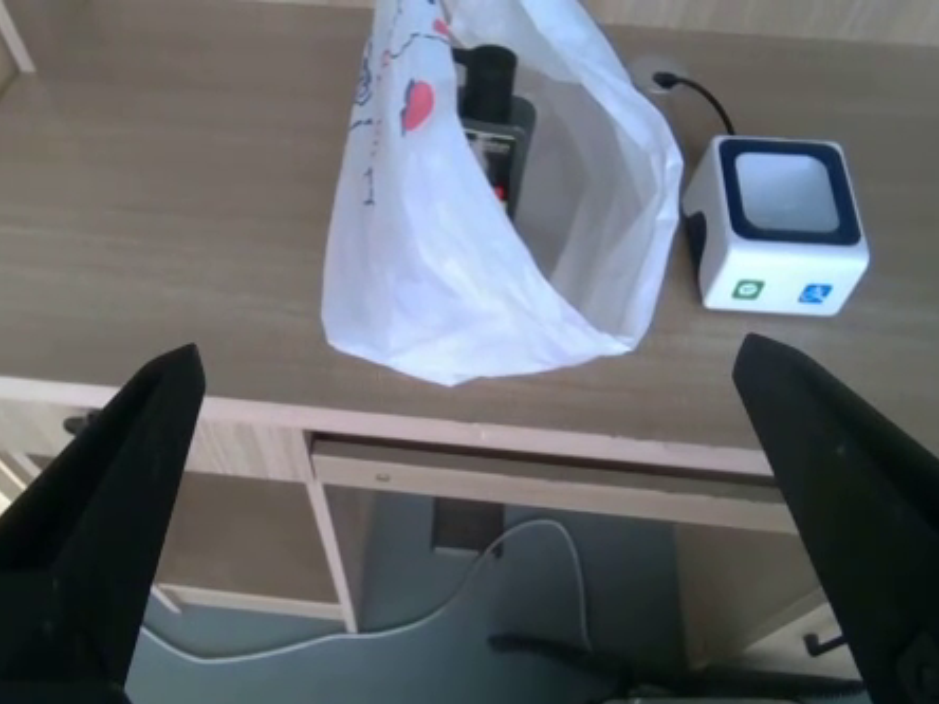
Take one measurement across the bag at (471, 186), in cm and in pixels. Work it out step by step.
Physical size ~ 20.5 cm
Endpoints: (343, 168), (678, 216)
Apparent size = sqrt((678 - 343)**2 + (216 - 168)**2) = 338 px
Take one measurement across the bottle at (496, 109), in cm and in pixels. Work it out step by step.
Physical size ~ 8.7 cm
Endpoints: (476, 49), (520, 181)
Apparent size = sqrt((520 - 476)**2 + (181 - 49)**2) = 139 px
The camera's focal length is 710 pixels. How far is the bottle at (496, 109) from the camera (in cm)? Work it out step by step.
Distance = focal length * physical size / apparent size = 710 * 8.7 / 139 = 44.4 cm
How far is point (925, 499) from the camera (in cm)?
8.7
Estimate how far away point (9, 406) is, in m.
0.496
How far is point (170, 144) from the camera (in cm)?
57.2
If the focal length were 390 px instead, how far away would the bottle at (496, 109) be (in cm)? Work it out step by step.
Distance = focal length * physical size / apparent size = 390 * 8.7 / 139 = 24.4 cm
